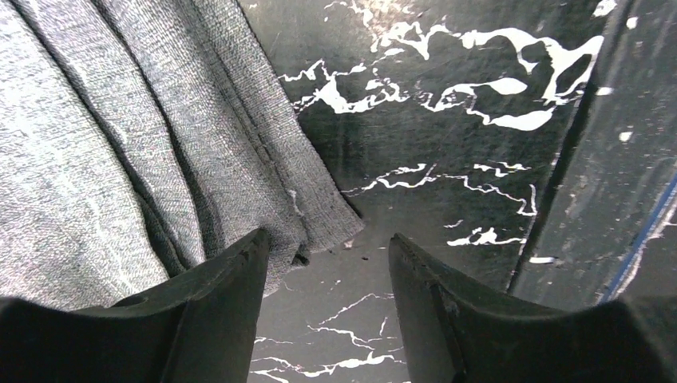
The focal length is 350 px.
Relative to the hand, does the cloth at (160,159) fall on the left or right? Left
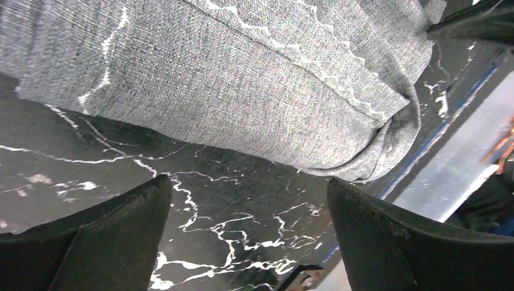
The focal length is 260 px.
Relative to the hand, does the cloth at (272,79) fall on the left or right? Right
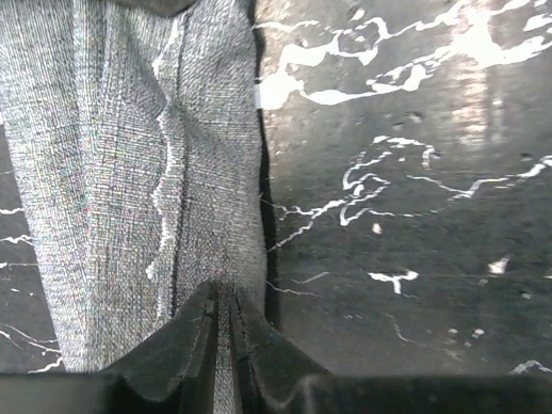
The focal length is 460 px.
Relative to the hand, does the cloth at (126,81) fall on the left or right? Left
